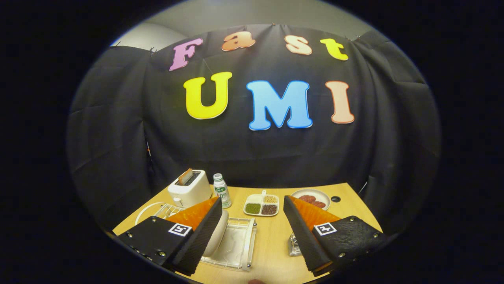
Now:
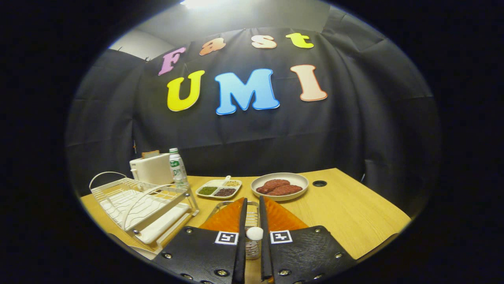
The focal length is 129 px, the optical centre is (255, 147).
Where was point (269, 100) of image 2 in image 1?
[304, 119]
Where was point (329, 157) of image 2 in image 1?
[343, 173]
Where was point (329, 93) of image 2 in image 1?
[356, 116]
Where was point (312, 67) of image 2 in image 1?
[346, 85]
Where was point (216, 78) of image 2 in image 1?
[248, 85]
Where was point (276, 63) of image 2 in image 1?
[311, 74]
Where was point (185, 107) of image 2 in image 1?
[211, 116]
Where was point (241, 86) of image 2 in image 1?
[277, 99]
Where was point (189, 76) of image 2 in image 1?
[213, 78]
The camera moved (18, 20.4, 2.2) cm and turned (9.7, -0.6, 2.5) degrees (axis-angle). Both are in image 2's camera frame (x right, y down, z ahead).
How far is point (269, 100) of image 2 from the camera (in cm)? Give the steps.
Same point in image 1: (304, 119)
Lens distortion: too large to triangulate
Estimated depth ≈ 61.8 cm
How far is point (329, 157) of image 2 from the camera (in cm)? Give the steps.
Same point in image 1: (343, 173)
Lens distortion: too large to triangulate
Estimated depth ≈ 61.0 cm
